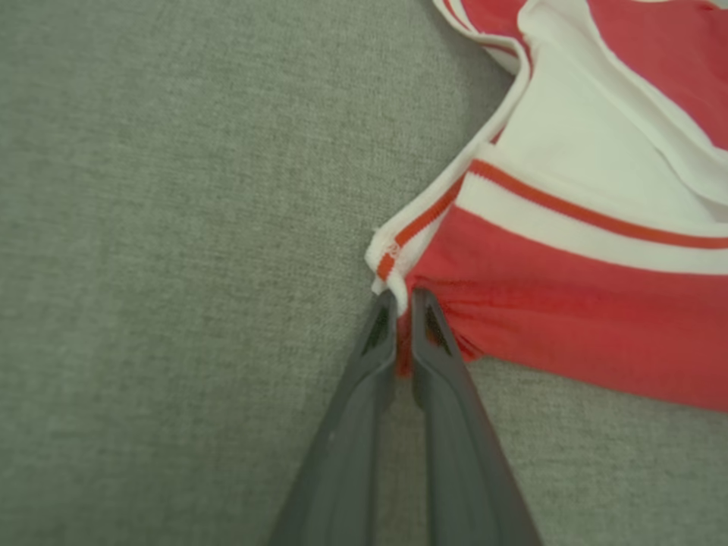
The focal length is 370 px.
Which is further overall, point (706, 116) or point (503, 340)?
point (706, 116)

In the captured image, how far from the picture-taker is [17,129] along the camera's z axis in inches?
3.64

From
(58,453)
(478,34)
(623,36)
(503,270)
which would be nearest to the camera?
(58,453)

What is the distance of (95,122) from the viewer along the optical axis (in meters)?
0.10

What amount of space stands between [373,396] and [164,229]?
0.205ft

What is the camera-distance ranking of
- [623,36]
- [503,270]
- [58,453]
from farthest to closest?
1. [623,36]
2. [503,270]
3. [58,453]

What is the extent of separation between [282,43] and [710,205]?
15.1 cm

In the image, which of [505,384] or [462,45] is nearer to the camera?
[505,384]

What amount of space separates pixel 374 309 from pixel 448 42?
103 millimetres

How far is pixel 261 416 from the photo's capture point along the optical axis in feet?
0.27

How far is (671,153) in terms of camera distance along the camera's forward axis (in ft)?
0.38

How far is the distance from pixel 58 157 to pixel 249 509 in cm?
9.2

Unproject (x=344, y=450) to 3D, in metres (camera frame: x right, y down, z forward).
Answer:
(-0.003, 0.029, 0.062)

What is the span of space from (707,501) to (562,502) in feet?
0.16

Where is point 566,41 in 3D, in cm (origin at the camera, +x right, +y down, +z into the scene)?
(7.2, -8.3, 12.2)

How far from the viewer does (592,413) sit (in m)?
0.10

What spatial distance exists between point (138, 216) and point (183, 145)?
22 mm

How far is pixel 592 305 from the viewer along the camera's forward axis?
10.0cm

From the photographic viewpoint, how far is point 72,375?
0.08 metres

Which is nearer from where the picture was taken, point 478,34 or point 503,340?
point 503,340

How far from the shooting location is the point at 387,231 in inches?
3.86

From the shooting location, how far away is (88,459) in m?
0.08

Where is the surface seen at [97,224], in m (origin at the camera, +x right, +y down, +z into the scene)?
(-0.061, -0.011, 0.088)
